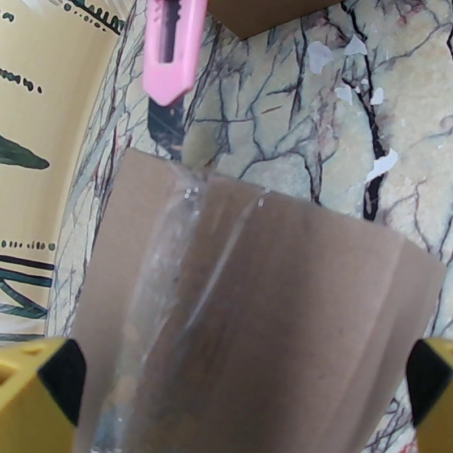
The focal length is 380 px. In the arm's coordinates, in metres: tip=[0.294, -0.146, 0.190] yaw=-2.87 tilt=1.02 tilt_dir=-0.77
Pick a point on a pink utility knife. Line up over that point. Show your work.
Pink utility knife: pixel (174, 52)
Where the gripper would land: (396, 317)
Error right in the image ≈ -0.024 m
Error up in the image ≈ 0.106 m
Image right, in the arm's axes = (cos(yaw), sin(yaw)) = (cos(-2.87), sin(-2.87)) = (-0.963, -0.268)
Image up, in the arm's axes = (-sin(yaw), cos(yaw)) = (0.268, -0.963)
Move = error right × image right + error up × image up = -0.024 × (-0.963, -0.268) + 0.106 × (0.268, -0.963) = (0.052, -0.096) m
New position = tip + move = (0.294, -0.146) + (0.052, -0.096) = (0.346, -0.242) m
Length of the move = √(0.052² + (-0.096)²) = 0.109 m
Lined up before moving (within 0.02 m)? 0.109 ≥ 0.02, so no
